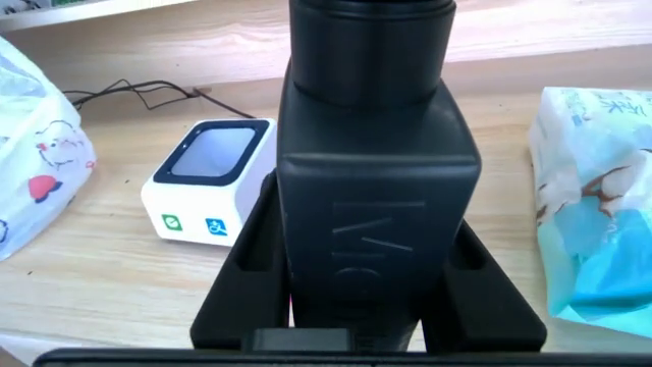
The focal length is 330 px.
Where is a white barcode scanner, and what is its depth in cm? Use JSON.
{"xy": [200, 192], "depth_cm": 26.6}
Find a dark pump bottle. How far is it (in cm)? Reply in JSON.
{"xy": [379, 162], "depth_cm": 5.5}
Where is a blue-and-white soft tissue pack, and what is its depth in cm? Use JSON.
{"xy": [592, 126], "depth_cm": 21.8}
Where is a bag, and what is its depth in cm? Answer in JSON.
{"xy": [46, 148], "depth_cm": 37.4}
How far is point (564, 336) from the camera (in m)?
0.19
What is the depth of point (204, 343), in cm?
6.3
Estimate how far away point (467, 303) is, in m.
0.07
